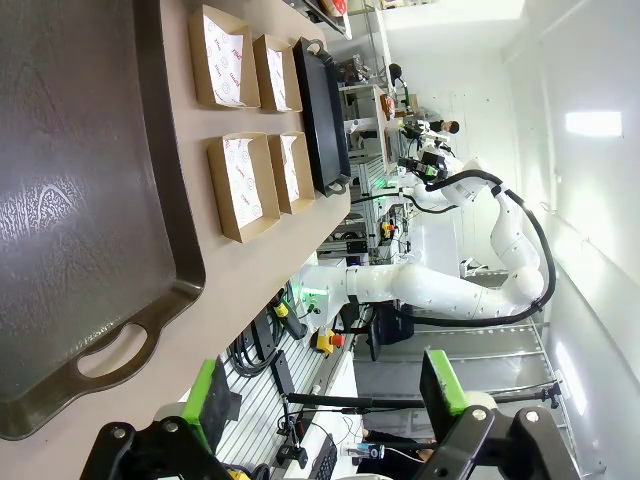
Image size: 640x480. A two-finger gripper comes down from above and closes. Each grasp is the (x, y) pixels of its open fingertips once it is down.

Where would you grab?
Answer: [[255, 209], [262, 242]]

